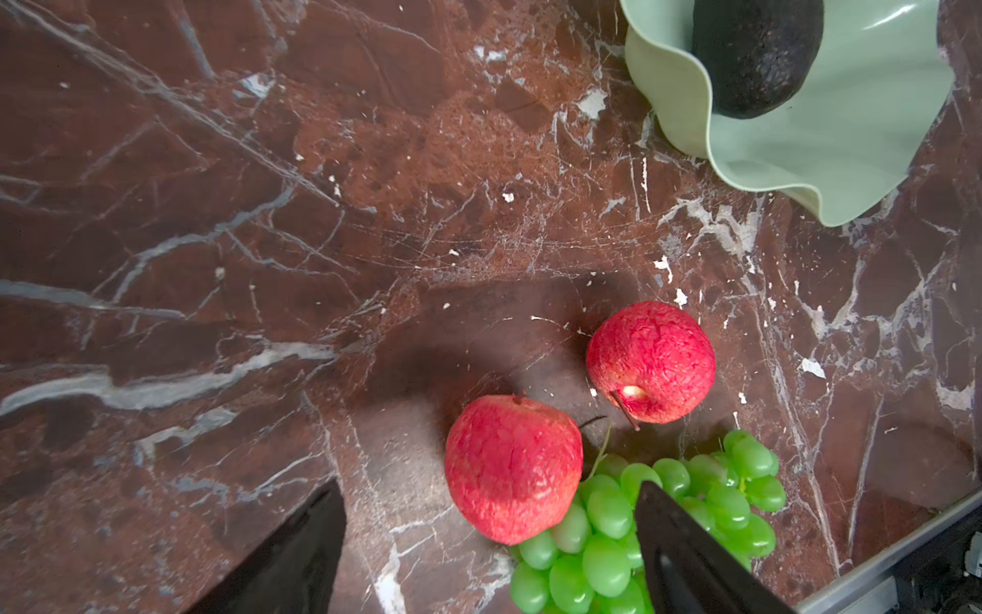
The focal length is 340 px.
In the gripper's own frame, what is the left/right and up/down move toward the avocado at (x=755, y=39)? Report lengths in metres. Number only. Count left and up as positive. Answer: [-0.142, 0.124]
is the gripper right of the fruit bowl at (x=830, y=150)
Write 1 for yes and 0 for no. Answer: 0
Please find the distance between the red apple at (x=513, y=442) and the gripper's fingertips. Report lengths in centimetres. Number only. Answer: 3.7
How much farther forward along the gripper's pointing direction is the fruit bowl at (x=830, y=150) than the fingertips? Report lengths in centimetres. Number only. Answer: 16.9
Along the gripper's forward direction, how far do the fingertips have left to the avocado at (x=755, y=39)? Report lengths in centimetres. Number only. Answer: 15.7
